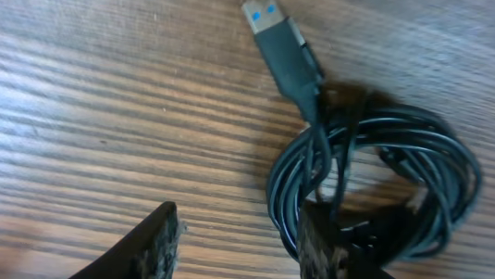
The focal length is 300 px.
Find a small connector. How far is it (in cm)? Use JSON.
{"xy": [282, 45], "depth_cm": 11.8}
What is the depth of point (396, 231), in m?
0.158
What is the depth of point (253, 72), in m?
0.126
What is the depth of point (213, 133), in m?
0.137
